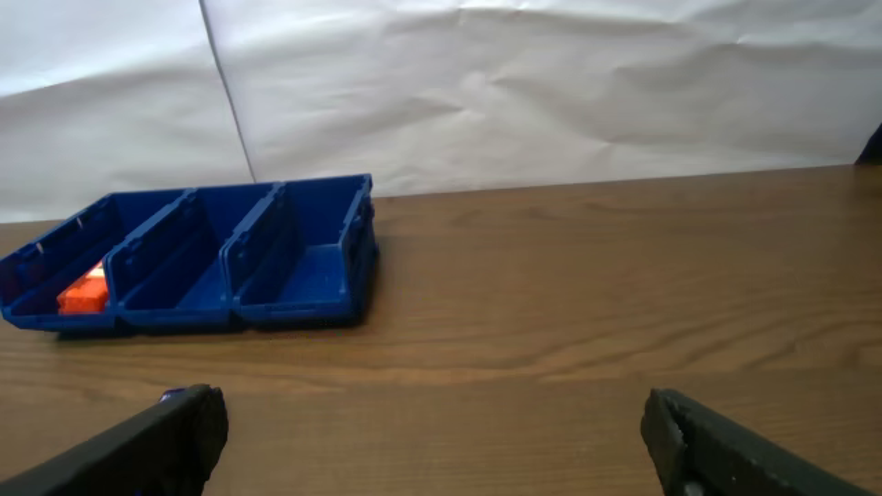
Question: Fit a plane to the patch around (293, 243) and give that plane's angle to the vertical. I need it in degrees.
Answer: 3

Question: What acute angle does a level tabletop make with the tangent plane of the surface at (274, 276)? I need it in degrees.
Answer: 88

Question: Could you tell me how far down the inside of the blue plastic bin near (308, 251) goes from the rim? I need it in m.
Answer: 0.081

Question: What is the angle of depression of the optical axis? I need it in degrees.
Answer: 30

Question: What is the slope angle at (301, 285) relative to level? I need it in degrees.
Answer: 1

